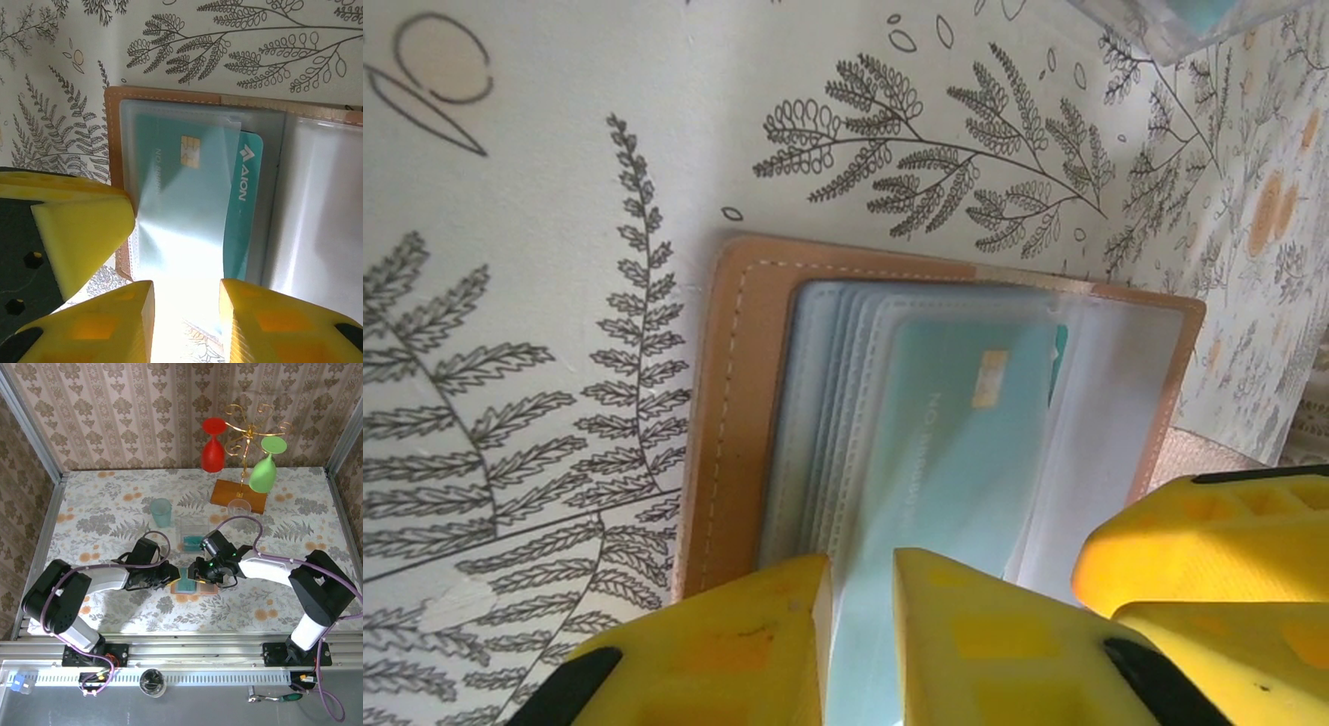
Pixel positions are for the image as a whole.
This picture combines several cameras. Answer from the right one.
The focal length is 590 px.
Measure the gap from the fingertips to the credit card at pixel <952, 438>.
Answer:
1.1 in.
